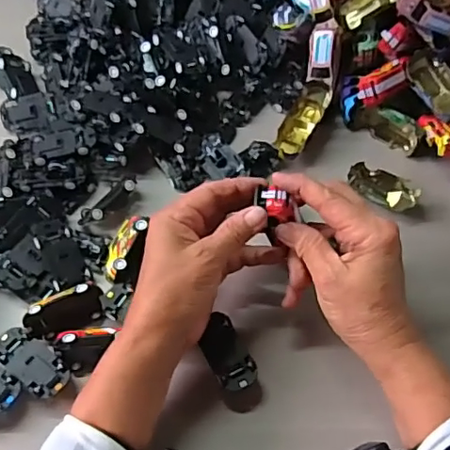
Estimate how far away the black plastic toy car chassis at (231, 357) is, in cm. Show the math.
Opposite edges: (211, 313), (253, 385)
Actual span ≈ 6.2 cm
Span in pixels = √((253 - 211)² + (385 - 313)²) = 83 px
Focal length ≈ 530 px
Distance from the camera = focal length × actual span / span in pixels = 530 × 6.2 / 83 = 39.6 cm
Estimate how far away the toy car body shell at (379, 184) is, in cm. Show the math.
Opposite edges: (348, 171), (418, 206)
Actual span ≈ 7.0 cm
Span in pixels = √((418 - 348)² + (206 - 171)²) = 78 px
Distance from the camera = focal length × actual span / span in pixels = 530 × 7.0 / 78 = 47.6 cm
